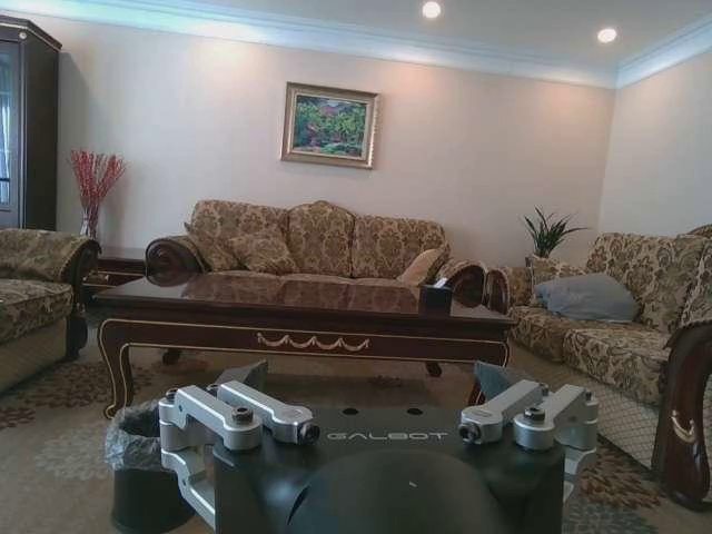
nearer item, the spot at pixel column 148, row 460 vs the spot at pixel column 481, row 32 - The spot at pixel column 148, row 460.
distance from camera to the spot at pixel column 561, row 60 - 3.83 metres.
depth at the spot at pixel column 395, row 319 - 1.76 metres.
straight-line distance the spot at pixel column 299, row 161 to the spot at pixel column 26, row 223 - 2.05 metres.
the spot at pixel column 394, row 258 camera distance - 3.48 metres.
